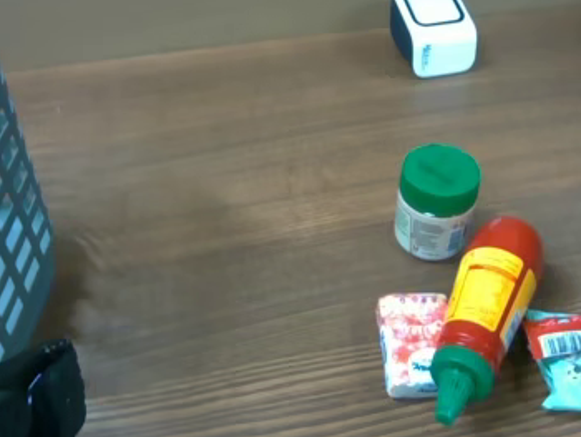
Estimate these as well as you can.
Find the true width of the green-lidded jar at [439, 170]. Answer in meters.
Looks like 0.062 m.
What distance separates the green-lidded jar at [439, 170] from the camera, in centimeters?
Maybe 44.9 cm.
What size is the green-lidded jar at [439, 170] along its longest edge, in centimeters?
Somewhere around 9.9 cm.
